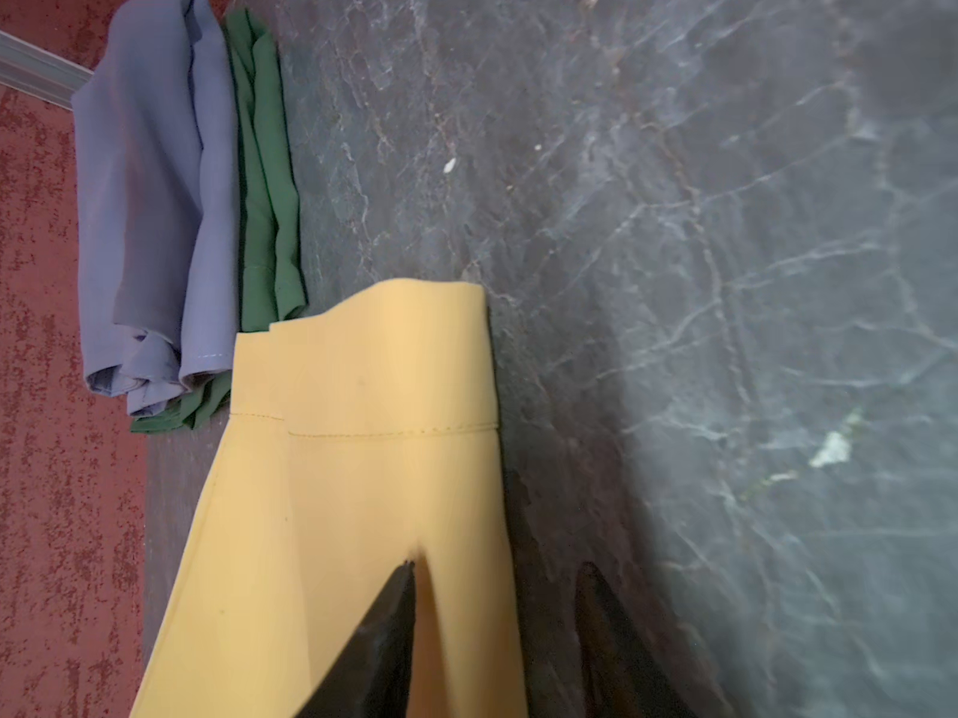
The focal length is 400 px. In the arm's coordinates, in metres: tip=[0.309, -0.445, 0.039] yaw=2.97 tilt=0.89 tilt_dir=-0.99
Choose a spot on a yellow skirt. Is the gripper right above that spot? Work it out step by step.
Yellow skirt: pixel (388, 402)
Where the gripper would land: (554, 554)
Gap right in the picture ≈ -0.030 m
Gap up in the picture ≈ 0.040 m
Picture right, in the arm's axes = (cos(yaw), sin(yaw)) = (cos(2.97), sin(2.97)) = (-0.985, 0.171)
Picture up, in the arm's axes = (-sin(yaw), cos(yaw)) = (-0.171, -0.985)
Move = gap right × picture right + gap up × picture up = -0.030 × (-0.985, 0.171) + 0.040 × (-0.171, -0.985) = (0.023, -0.045) m
Goal = tip + move = (0.309, -0.445) + (0.023, -0.045) = (0.332, -0.490) m
Distance to move = √(0.023² + (-0.045)²) = 0.051 m
Lined up (within 0.02 m)? 0.051 ≥ 0.02, so no
